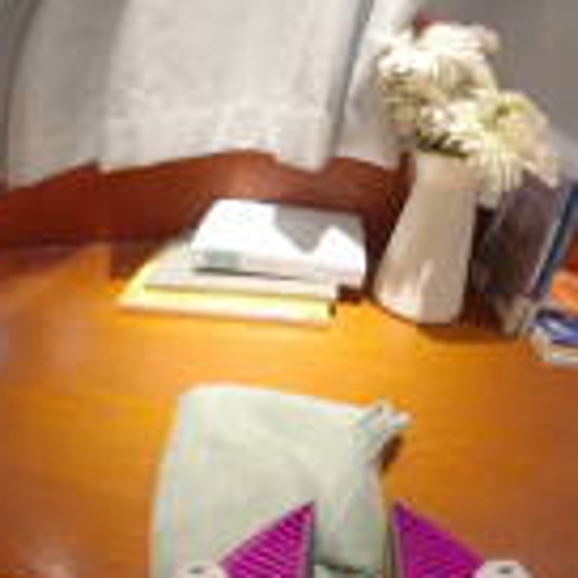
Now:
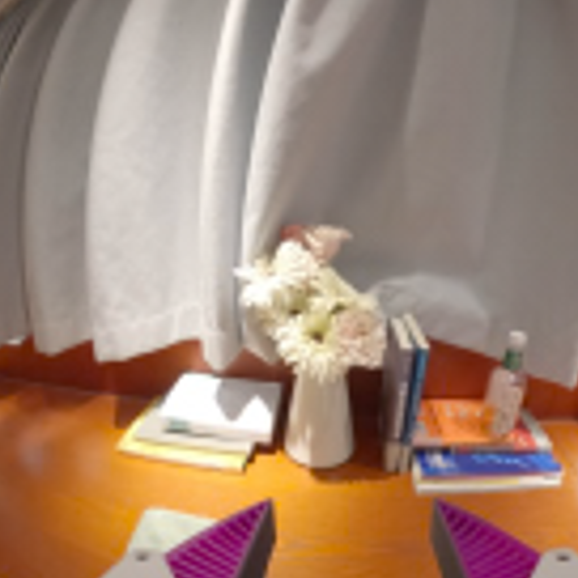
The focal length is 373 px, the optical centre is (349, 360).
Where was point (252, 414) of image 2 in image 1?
[334, 246]
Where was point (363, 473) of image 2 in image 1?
[480, 334]
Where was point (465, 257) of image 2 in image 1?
out of view
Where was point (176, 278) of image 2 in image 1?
[236, 66]
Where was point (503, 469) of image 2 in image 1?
out of view
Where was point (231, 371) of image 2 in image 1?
[288, 198]
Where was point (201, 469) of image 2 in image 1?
[260, 324]
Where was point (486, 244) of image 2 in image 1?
out of view
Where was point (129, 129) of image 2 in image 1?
out of view
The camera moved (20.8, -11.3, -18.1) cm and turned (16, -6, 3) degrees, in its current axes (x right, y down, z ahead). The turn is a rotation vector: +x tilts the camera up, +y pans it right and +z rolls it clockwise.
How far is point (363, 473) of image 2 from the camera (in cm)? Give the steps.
Match in image 1: (480, 334)
Lens distortion: too large to triangulate
Depth by eye ≈ 63.8 cm
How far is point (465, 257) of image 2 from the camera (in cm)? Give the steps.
Match in image 1: out of view, so can't triangulate
Depth by eye ≈ 67.9 cm
